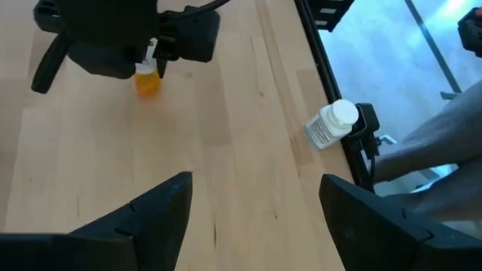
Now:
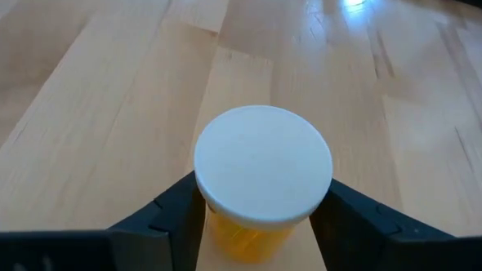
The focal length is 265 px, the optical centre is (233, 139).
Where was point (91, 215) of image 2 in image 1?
[104, 99]
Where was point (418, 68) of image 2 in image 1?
[241, 10]
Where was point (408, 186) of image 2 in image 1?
[229, 67]
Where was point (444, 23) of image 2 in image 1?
out of view
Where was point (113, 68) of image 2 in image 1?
hidden
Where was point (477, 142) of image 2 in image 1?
[265, 42]
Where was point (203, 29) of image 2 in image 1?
hidden
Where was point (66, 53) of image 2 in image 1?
hidden
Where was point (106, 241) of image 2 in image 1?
on the gripper
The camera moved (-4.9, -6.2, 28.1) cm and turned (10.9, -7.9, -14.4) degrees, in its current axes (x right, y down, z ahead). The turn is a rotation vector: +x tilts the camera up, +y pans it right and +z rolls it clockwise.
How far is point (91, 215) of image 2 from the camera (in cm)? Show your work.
Match in image 1: (104, 99)
Lens distortion: small
Corrected for the turn = (104, 99) rotated by (-10.9, 7.9, 14.4) degrees = (155, 126)
Shift in y = 126 - 215 = -89 px
Pixels from centre = 126 - 139 = -13 px
Depth = (focal length * move down - pixels from centre * move ahead) / shift = (265 * (-6.2) - (-13) * 28.1) / (-89) = (-1643 - (-365.3)) / (-89) = -1277.7 / (-89) = 14.4 cm
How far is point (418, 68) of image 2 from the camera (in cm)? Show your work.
Match in image 1: (241, 10)
Lens distortion: small
Corrected for the turn = (241, 10) rotated by (-10.9, 7.9, 14.4) degrees = (300, 75)
Shift in x = 300 - 418 = -118 px
Pixels from centre = 300 - 233 = 67 px
Depth = (focal length * move right - pixels from centre * move ahead) / shift = (265 * (-4.9) - 67 * 28.1) / (-118) = (-1298.5 - 1882.7) / (-118) = -3181.2 / (-118) = 27.0 cm
